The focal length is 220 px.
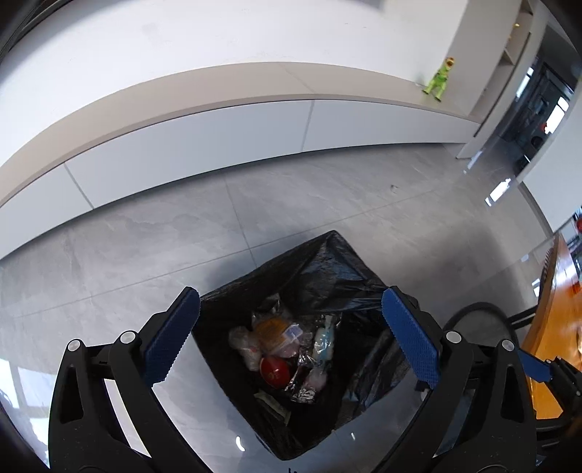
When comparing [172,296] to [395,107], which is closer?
[172,296]

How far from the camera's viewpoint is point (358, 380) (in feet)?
1.017

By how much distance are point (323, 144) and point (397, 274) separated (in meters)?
0.481

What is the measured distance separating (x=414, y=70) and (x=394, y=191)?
26.12 inches

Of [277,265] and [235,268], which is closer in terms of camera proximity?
[277,265]

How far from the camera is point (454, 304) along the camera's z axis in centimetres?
64.2

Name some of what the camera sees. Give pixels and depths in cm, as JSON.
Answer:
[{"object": "green toy dinosaur", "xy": [438, 82], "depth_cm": 70.0}, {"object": "black bag", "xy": [327, 269], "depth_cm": 45.7}, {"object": "long low white cabinet", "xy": [218, 134], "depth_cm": 47.0}]

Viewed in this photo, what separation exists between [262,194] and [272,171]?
122 millimetres

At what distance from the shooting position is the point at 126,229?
0.599 meters

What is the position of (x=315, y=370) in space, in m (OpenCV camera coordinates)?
(0.052, 0.314, 0.440)

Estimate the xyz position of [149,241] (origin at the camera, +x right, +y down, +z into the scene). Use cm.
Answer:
(-44.3, 2.9, 59.6)

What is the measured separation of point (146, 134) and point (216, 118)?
6.37 inches

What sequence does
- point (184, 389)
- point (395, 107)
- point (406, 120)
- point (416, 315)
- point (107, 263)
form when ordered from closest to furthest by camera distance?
point (416, 315)
point (184, 389)
point (107, 263)
point (395, 107)
point (406, 120)

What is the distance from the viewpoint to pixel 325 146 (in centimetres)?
66.3

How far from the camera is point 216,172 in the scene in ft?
2.538

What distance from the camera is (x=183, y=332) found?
8.5cm

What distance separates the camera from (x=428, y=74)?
2.639 ft

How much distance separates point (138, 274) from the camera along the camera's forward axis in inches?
21.24
